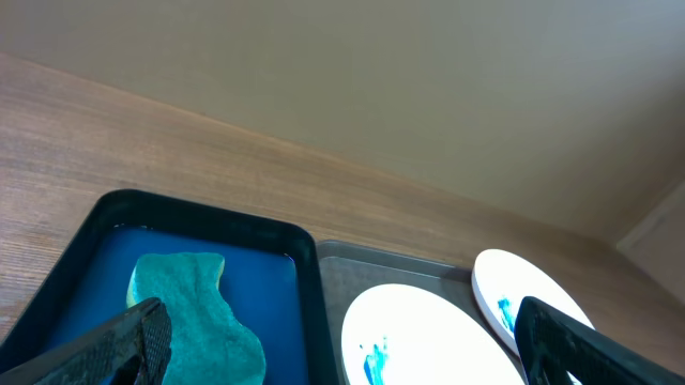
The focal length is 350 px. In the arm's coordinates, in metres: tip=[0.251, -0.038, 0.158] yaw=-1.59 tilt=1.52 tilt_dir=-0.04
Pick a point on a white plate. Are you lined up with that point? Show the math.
White plate: pixel (414, 341)
Spot straight below the gripper: below the picture
Error right in the picture: about 0.152 m
Error up in the picture: about 0.157 m
Picture right, in the arm's axes = (cos(yaw), sin(yaw)) = (cos(-1.59), sin(-1.59)) = (-0.019, -1.000)
Picture up, in the arm's axes = (-sin(yaw), cos(yaw)) = (1.000, -0.019)
Move = error right * picture right + error up * picture up = 0.152 * (-0.019, -1.000) + 0.157 * (1.000, -0.019) = (0.154, -0.155) m
Goal = tip + move = (0.251, -0.038) + (0.154, -0.155) = (0.405, -0.193) m
Length of the move = sqrt(0.154^2 + (-0.155)^2) = 0.218 m
Lined up (within 0.02 m)? 0.218 >= 0.02, so no
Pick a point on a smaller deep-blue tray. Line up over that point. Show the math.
Smaller deep-blue tray: pixel (139, 224)
Spot straight below the gripper: below the picture
Error right in the picture: about -0.126 m
Error up in the picture: about 0.189 m
Picture right, in the arm's axes = (cos(yaw), sin(yaw)) = (cos(-1.59), sin(-1.59)) = (-0.019, -1.000)
Picture up, in the arm's axes = (-sin(yaw), cos(yaw)) = (1.000, -0.019)
Move = error right * picture right + error up * picture up = -0.126 * (-0.019, -1.000) + 0.189 * (1.000, -0.019) = (0.191, 0.122) m
Goal = tip + move = (0.251, -0.038) + (0.191, 0.122) = (0.442, 0.084) m
Length of the move = sqrt(0.191^2 + 0.122^2) = 0.227 m
Lined up before moving (within 0.02 m)? 0.227 >= 0.02, so no
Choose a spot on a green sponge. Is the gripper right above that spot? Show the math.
Green sponge: pixel (217, 353)
Spot straight below the gripper: below the picture
Error right in the picture: about -0.023 m
Error up in the picture: about 0.075 m
Picture right, in the arm's axes = (cos(yaw), sin(yaw)) = (cos(-1.59), sin(-1.59)) = (-0.019, -1.000)
Picture up, in the arm's axes = (-sin(yaw), cos(yaw)) = (1.000, -0.019)
Move = error right * picture right + error up * picture up = -0.023 * (-0.019, -1.000) + 0.075 * (1.000, -0.019) = (0.075, 0.022) m
Goal = tip + move = (0.251, -0.038) + (0.075, 0.022) = (0.326, -0.016) m
Length of the move = sqrt(0.075^2 + 0.022^2) = 0.078 m
Lined up (within 0.02 m)? 0.078 >= 0.02, so no
